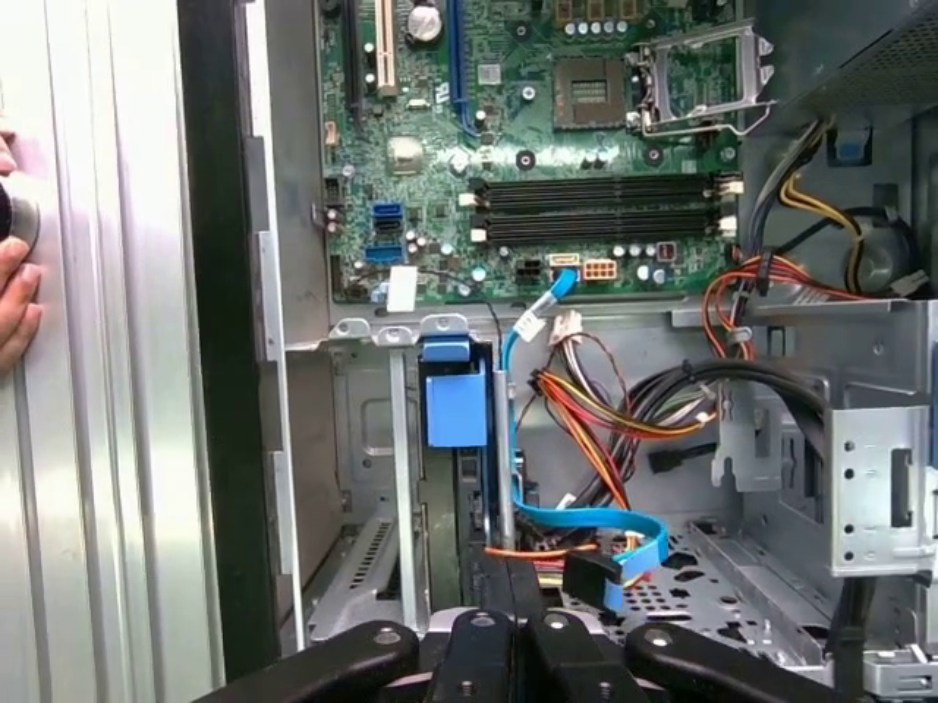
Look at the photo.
please estimate depth for the square chip at x=588, y=84
Round it. Reply in plain English. 0.34 m or so.
Could you tell me the width of the square chip at x=588, y=84? Round it. Reply in plain English. That'd be about 0.04 m.
